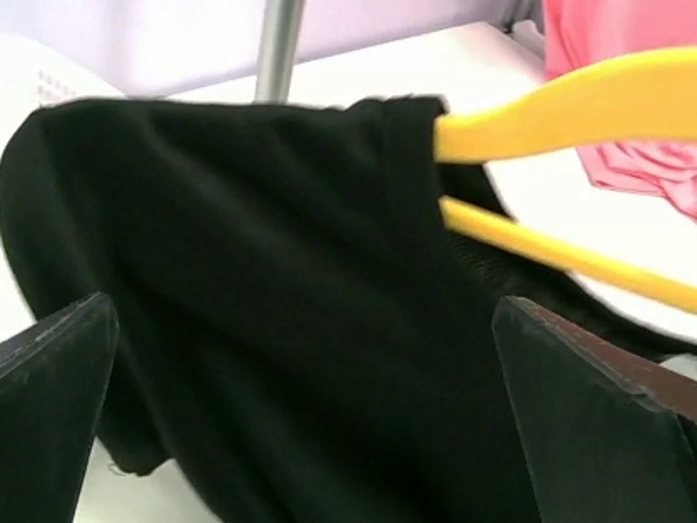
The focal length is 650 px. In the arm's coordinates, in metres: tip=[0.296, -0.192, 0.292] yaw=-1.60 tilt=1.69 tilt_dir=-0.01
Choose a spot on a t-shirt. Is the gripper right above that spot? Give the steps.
T-shirt: pixel (306, 360)
Going straight down, the gripper lands: below the picture
Offset right in the picture ≈ 0.005 m
Offset up in the picture ≈ 0.033 m
Picture right, in the arm's axes = (cos(yaw), sin(yaw)) = (cos(-1.60), sin(-1.60)) = (-0.029, -1.000)
Picture up, in the arm's axes = (-sin(yaw), cos(yaw)) = (1.000, -0.029)
Move = offset right × picture right + offset up × picture up = 0.005 × (-0.029, -1.000) + 0.033 × (1.000, -0.029) = (0.033, -0.006) m
Target = tip + move = (0.296, -0.192) + (0.033, -0.006) = (0.329, -0.198) m
Distance to move = √(0.033² + (-0.006)²) = 0.034 m
Lined up (within 0.02 m)? 0.034 ≥ 0.02, so no
